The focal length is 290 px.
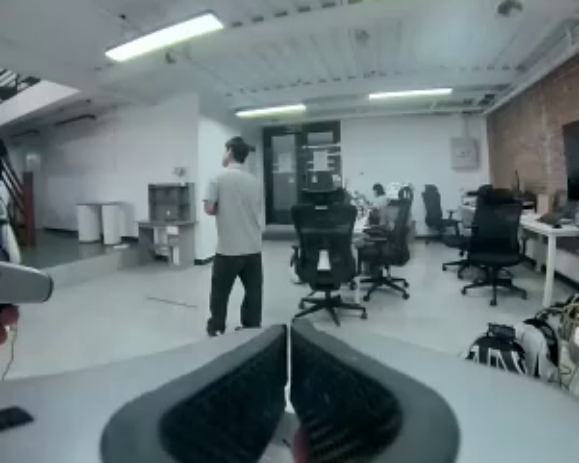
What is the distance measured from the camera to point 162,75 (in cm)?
321.7

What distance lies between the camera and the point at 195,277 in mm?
3644

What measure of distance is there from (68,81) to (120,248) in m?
2.383

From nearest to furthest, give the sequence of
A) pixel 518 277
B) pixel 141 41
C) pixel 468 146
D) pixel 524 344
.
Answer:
pixel 524 344, pixel 141 41, pixel 518 277, pixel 468 146

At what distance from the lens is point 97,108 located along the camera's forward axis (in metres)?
4.195

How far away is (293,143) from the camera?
5614 millimetres

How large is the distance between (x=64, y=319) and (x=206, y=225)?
231.7cm

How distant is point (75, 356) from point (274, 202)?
4.617 m

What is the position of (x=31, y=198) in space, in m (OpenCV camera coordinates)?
(-4.220, -0.380, 3.859)

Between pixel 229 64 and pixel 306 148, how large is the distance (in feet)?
8.536

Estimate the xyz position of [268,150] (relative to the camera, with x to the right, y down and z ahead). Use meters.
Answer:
(-0.439, -1.642, 5.781)

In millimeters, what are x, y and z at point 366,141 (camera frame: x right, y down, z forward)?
(1448, -1663, 5149)

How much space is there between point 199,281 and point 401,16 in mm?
3546

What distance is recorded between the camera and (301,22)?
7.070 feet

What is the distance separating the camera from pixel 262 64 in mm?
3285

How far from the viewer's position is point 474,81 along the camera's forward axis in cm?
330.2

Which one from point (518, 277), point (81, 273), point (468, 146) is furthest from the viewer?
point (468, 146)

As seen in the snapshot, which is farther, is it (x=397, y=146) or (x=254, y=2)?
(x=397, y=146)

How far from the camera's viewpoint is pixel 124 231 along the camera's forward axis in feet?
14.731

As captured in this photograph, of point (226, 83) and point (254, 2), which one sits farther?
point (226, 83)

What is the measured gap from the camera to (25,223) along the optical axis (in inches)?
149.35

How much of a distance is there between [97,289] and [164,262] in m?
1.308

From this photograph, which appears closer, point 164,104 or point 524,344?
point 524,344
